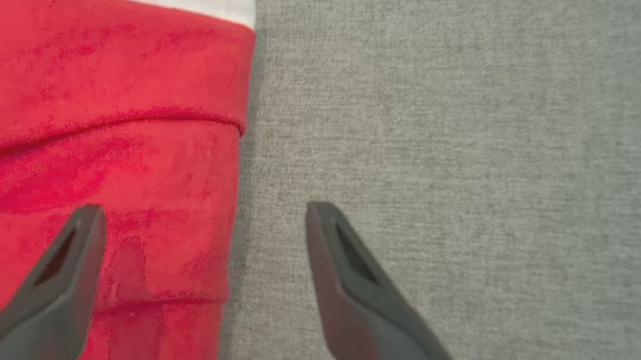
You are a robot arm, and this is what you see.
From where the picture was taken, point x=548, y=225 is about 0.15 meters away.
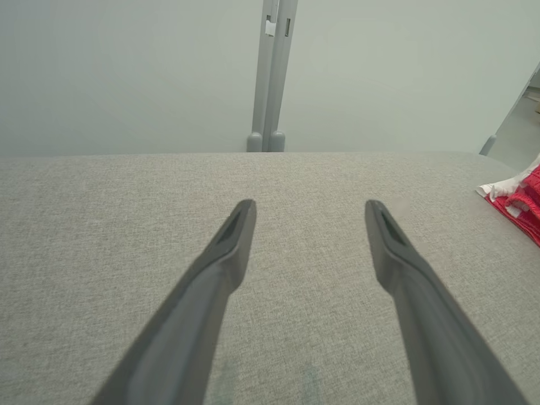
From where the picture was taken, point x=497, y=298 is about 0.21 meters away.
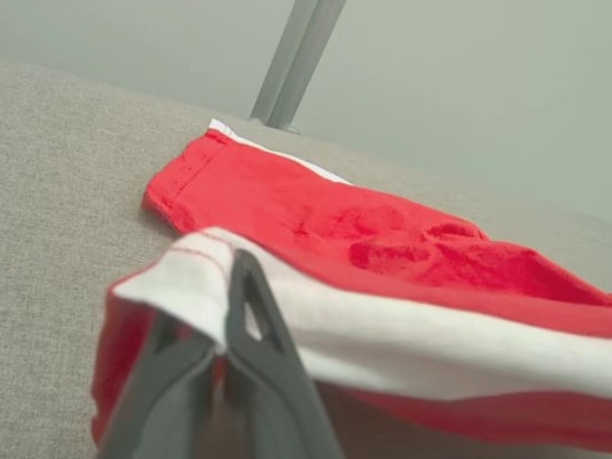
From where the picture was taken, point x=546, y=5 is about 0.86 meters away.
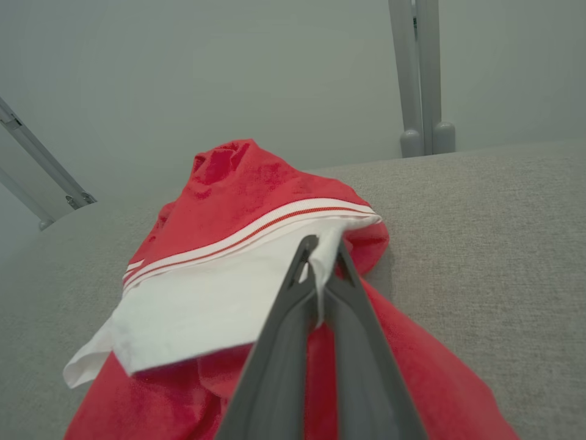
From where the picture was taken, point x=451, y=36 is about 0.45 meters away.
